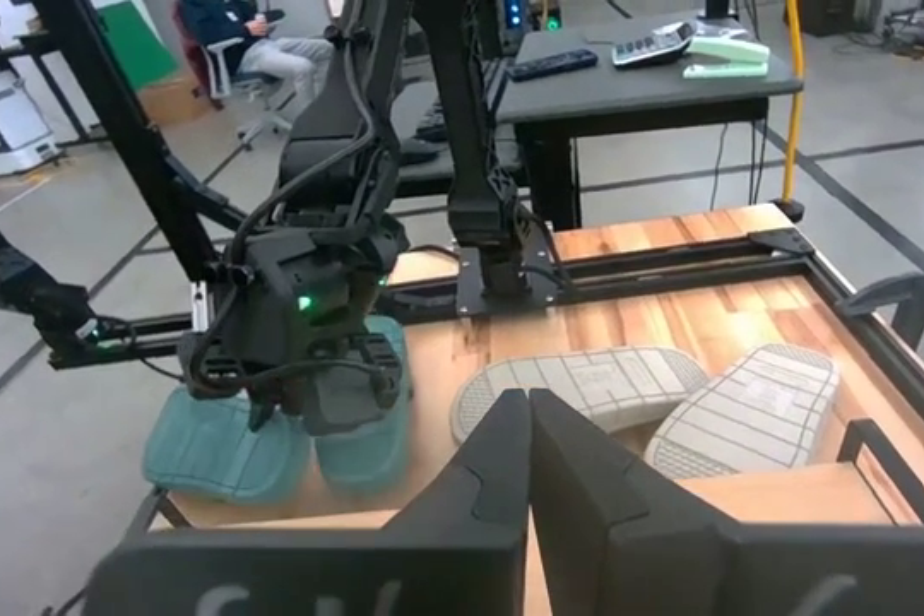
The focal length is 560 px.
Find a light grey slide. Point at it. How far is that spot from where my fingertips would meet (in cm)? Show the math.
Where the fingertips would meet: at (534, 406), depth ≈ 10.9 cm
Light grey slide: at (745, 426), depth ≈ 43.7 cm
Ahead = object depth - fingertip depth = 43.7 - 10.9 = 32.8 cm
Right of the fingertips ≈ 19.9 cm
Down from the fingertips ≈ 7.3 cm
Distance = √(ahead² + right² + down²) = √(32.8² + 19.9² + 7.3²) = 39.1 cm
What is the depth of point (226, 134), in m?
4.659
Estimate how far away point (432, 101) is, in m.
1.198
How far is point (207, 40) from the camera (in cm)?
396.8
